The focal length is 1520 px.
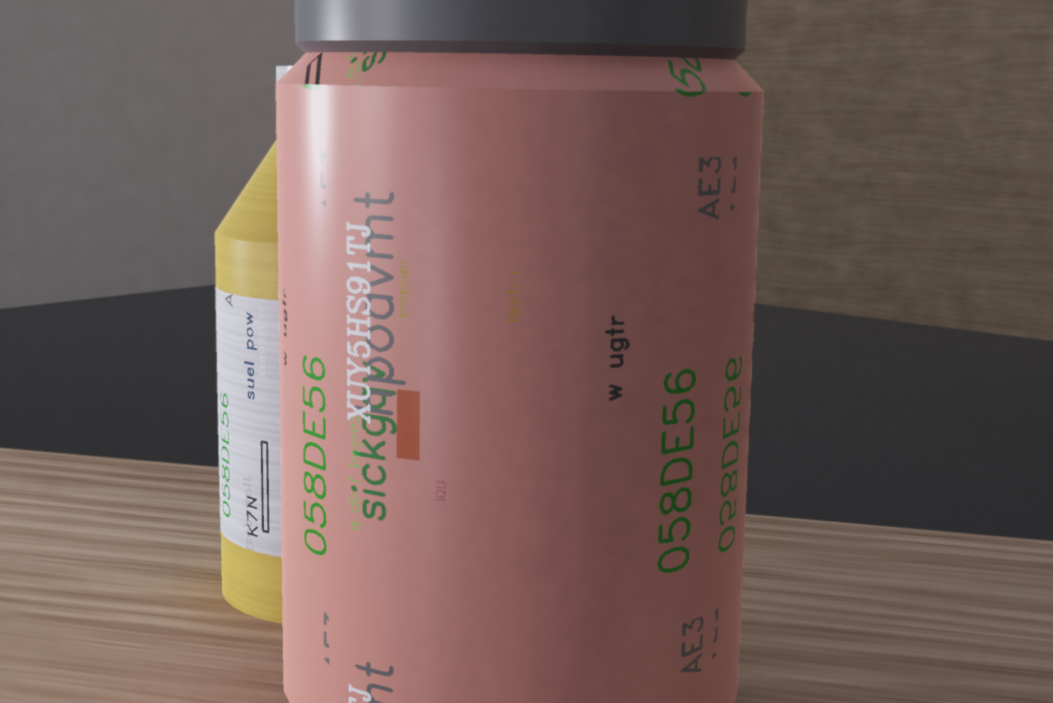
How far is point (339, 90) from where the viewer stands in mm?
238

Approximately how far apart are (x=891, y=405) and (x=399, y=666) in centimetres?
226.9

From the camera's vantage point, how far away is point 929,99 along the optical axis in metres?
3.183

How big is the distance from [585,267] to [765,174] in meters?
3.298

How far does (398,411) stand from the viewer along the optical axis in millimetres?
240

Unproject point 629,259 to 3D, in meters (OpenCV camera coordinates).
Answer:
(0.016, -0.014, 0.236)

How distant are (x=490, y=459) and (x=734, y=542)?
0.173 ft

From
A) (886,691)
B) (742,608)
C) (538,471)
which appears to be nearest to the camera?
(538,471)

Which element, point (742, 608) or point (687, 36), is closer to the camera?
point (687, 36)

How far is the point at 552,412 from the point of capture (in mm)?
237

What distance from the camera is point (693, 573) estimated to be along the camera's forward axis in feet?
0.834

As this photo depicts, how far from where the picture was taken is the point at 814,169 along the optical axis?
3.382m

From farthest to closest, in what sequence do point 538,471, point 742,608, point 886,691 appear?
point 742,608 > point 886,691 > point 538,471

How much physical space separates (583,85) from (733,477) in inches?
2.95

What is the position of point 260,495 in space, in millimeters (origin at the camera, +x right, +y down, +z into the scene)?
(-57, 31, 327)

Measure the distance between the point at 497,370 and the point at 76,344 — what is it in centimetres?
274.7

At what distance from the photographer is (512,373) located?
0.772 feet

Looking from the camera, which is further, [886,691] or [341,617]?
[886,691]

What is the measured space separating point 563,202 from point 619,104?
17 mm

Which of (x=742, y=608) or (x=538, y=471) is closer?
(x=538, y=471)

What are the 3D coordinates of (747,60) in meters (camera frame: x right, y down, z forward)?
(0.501, -0.660, 3.459)

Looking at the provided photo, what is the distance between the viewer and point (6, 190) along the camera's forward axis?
10.611 feet

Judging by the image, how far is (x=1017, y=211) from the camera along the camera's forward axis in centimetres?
308.9
